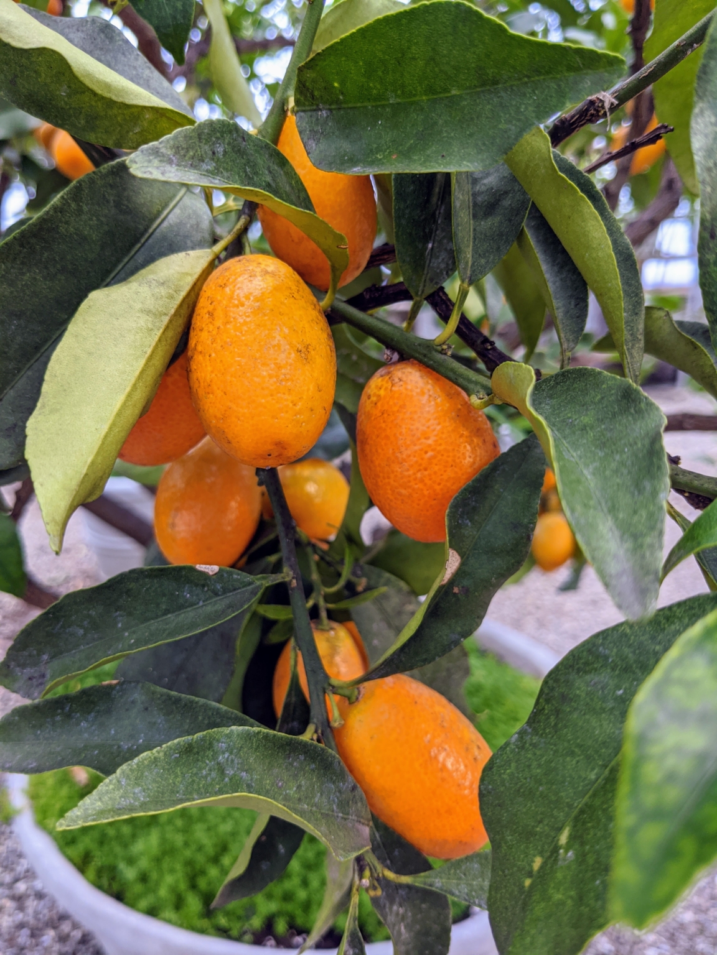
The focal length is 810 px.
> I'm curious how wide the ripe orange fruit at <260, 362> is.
I'd say 1.0 inches.
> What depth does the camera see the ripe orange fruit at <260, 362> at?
Its depth is about 5.7 inches.
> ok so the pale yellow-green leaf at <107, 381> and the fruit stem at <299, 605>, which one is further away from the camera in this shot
My answer is the fruit stem.
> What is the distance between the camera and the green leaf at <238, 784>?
Around 5.1 inches.
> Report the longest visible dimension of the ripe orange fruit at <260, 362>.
Maybe 1.5 inches.
